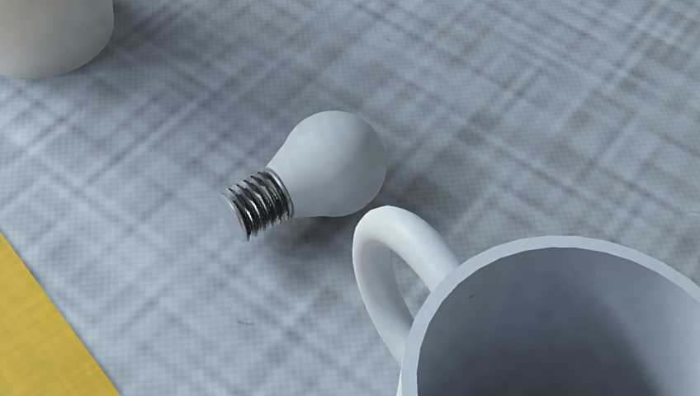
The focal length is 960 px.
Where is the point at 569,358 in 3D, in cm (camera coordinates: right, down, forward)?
(5.5, 4.0, 24.0)

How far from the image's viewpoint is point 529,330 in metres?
0.233

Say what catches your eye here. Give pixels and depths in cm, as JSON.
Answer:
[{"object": "mug", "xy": [529, 315], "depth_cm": 22.7}]

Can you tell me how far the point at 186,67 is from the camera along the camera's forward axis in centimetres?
33.8

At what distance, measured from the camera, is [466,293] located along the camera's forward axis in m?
0.205

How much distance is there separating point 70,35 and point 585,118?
0.177 m

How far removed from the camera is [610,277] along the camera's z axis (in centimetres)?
20.9

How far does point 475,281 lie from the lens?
204mm

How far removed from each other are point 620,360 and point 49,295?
161mm

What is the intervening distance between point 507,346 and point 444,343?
1.07 inches

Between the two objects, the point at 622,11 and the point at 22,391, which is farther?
the point at 622,11

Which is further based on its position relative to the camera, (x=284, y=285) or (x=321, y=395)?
(x=284, y=285)

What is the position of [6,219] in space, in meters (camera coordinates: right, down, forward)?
(-0.106, 0.007, 0.297)

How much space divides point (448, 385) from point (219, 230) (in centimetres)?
9.2

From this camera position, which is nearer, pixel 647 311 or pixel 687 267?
pixel 647 311

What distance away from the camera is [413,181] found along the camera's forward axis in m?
0.312

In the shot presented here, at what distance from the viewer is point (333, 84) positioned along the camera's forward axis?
33.6 cm

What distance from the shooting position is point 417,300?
285 mm
